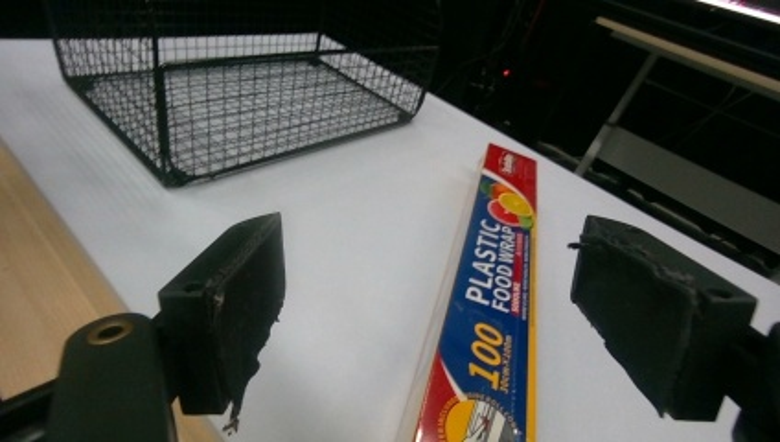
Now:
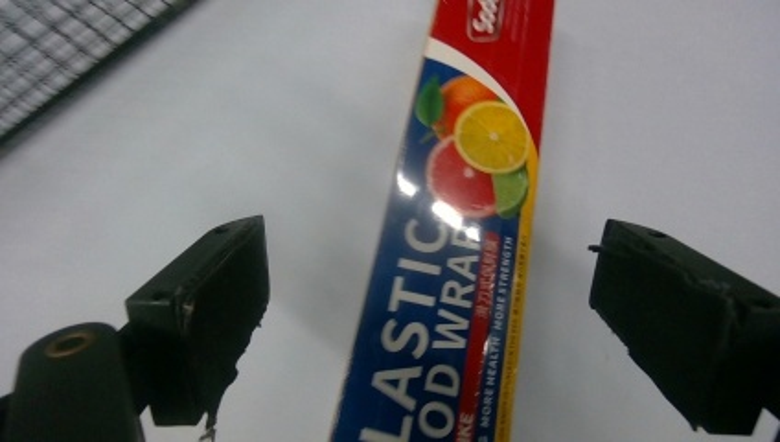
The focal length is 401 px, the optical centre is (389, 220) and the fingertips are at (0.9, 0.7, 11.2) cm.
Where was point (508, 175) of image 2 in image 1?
[523, 217]
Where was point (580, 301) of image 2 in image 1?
[563, 302]
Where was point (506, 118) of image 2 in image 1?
[520, 200]
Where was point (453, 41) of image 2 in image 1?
[493, 171]
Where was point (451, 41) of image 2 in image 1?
[492, 171]
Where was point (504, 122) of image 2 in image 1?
[519, 201]
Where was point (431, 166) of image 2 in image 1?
[489, 206]
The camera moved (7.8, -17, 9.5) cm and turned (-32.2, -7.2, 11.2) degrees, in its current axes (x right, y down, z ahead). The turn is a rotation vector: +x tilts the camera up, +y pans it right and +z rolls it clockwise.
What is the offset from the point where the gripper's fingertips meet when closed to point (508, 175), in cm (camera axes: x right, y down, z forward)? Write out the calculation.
Match in image 1: (523, 217)
Lens distortion: small
With the camera's turn undone = (523, 217) rotated by (32.2, 7.2, -11.2) degrees = (589, -87)
Parallax in y = -87 - 175 = -262 px
Pixels from centre = -87 - 220 = -307 px
Depth = (focal length · move down - pixels from centre · move ahead) / parallax = (401 · (-17) - (-307) · 9.5) / (-262) = (-6817 - (-2916.5)) / (-262) = -3900.5 / (-262) = 14.9 cm
Right of the camera = (x - centre x) · depth / focal length = (508 - 389) · 14.9 / 401 = 4.4 cm
Down from the camera = (y - centre y) · depth / focal length = (175 - 220) · 14.9 / 401 = -1.7 cm
Offset = (right, down, depth) - fingertips = (4.4, -1.7, 14.9) - (0.9, 0.7, 11.2) = (3.5, -2.4, 3.7) cm
If I closed now, would that point be between the fingertips? no
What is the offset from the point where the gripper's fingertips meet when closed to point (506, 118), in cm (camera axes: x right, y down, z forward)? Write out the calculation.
Match in image 1: (520, 200)
Lens distortion: small
With the camera's turn undone = (520, 200) rotated by (32.2, 7.2, -11.2) degrees = (586, -114)
Parallax in y = -114 - 118 = -232 px
Pixels from centre = -114 - 220 = -334 px
Depth = (focal length · move down - pixels from centre · move ahead) / parallax = (401 · (-17) - (-334) · 9.5) / (-232) = (-6817 - (-3173)) / (-232) = -3644 / (-232) = 15.7 cm
Right of the camera = (x - centre x) · depth / focal length = (506 - 389) · 15.7 / 401 = 4.6 cm
Down from the camera = (y - centre y) · depth / focal length = (118 - 220) · 15.7 / 401 = -4.0 cm
Offset = (right, down, depth) - fingertips = (4.6, -4.0, 15.7) - (0.9, 0.7, 11.2) = (3.7, -4.7, 4.5) cm
If I closed now, would that point be between the fingertips? no
